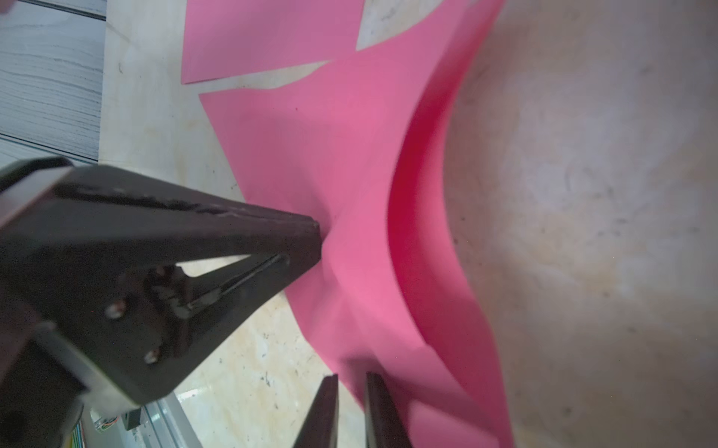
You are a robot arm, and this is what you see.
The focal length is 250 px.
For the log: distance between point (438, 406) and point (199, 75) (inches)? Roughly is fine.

9 inches

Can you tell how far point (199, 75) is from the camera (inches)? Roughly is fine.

7 inches

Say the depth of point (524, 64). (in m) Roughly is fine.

0.07 meters

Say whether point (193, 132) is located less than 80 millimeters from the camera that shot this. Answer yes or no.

no

